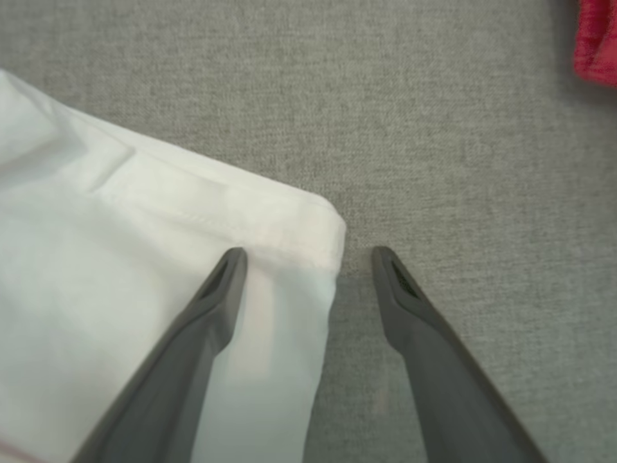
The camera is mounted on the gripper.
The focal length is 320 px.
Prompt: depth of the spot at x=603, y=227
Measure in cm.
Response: 11.2cm

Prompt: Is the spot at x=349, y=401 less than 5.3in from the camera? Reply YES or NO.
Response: YES

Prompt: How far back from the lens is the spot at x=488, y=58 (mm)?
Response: 114mm

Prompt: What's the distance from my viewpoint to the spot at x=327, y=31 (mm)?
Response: 110mm

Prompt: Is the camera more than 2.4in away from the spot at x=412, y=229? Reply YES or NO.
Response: YES

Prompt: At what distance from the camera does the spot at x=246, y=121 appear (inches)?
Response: 4.1in

